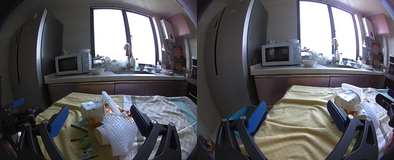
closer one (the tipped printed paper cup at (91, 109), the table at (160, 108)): The tipped printed paper cup.
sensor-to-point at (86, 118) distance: 25.3 cm.
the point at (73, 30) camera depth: 102.1 cm.
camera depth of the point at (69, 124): 23.8 cm.
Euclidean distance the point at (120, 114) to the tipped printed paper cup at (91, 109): 9.2 cm.
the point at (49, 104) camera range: 75.7 cm.
